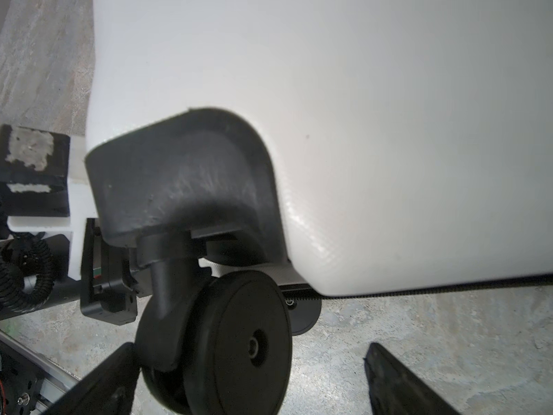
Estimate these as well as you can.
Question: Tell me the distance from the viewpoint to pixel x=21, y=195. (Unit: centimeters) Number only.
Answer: 9.9

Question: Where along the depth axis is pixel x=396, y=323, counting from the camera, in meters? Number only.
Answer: 0.240

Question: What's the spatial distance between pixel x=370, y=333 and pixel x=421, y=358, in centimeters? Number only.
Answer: 4.7

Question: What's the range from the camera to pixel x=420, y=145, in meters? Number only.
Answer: 0.060

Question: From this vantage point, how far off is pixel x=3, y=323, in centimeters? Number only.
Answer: 30.8

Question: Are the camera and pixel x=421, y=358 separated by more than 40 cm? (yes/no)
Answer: No

